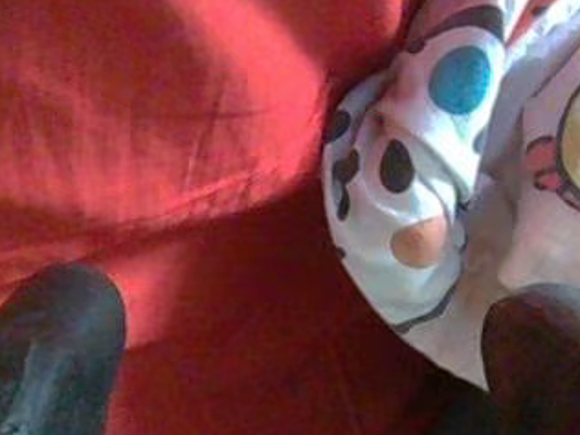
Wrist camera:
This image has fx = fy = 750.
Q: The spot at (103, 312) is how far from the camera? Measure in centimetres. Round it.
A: ~9 centimetres.
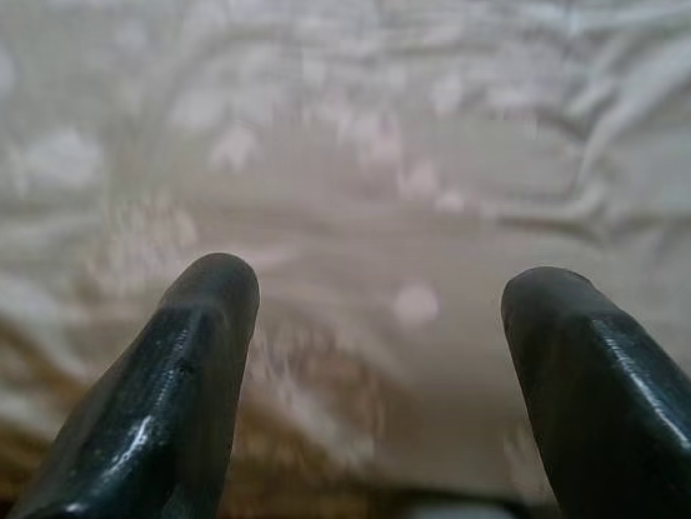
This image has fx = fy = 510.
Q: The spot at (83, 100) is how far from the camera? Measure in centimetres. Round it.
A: ~31 centimetres.
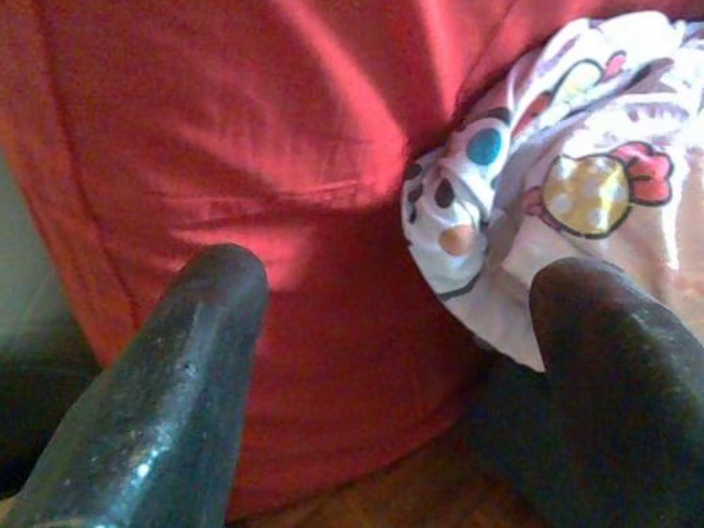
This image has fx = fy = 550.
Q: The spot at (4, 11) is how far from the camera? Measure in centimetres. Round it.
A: ~19 centimetres.
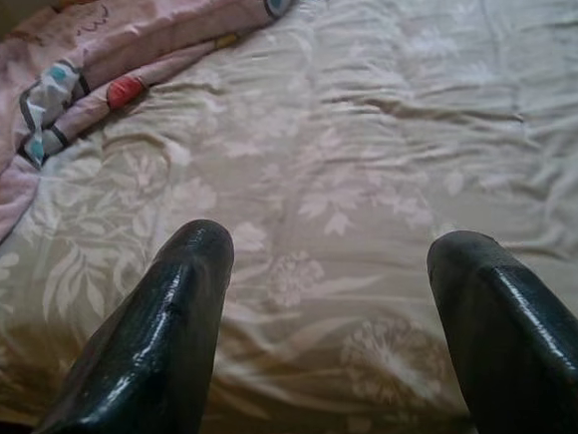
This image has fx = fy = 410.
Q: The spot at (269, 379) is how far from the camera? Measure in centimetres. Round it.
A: ~37 centimetres.
